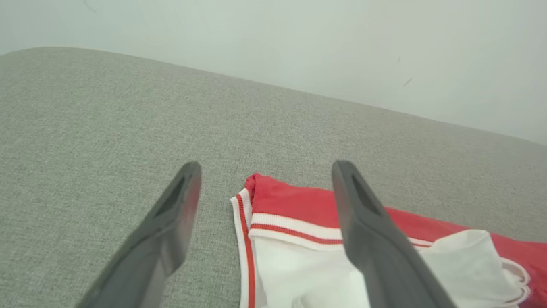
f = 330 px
1. In this picture, how far from the camera is the surface at <283, 74>?
Options: 4780 millimetres | 630 millimetres | 1237 millimetres | 2432 millimetres
630 millimetres
2. In this picture, how far from the camera is the surface at <90, 245>?
Options: 187 millimetres | 505 millimetres | 114 millimetres | 307 millimetres
187 millimetres
3. In this picture, how far from the camera is the surface at <431, 145>?
Options: 383 millimetres | 252 millimetres
383 millimetres
4. In this picture, how far from the camera is the surface at <373, 223>?
Options: 162 millimetres | 85 millimetres | 307 millimetres | 45 millimetres
85 millimetres
5. In this picture, how far from the camera is the surface at <200, 56>?
Options: 610 millimetres | 972 millimetres
610 millimetres
6. In this picture, how far from the camera is the surface at <485, 183>?
Options: 202 millimetres | 335 millimetres
335 millimetres
